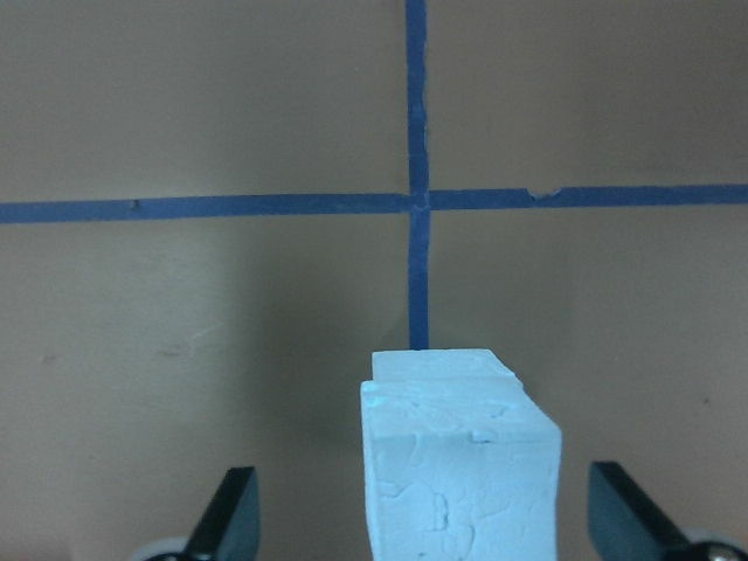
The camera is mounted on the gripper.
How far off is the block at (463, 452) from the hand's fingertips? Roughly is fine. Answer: 0.02 m
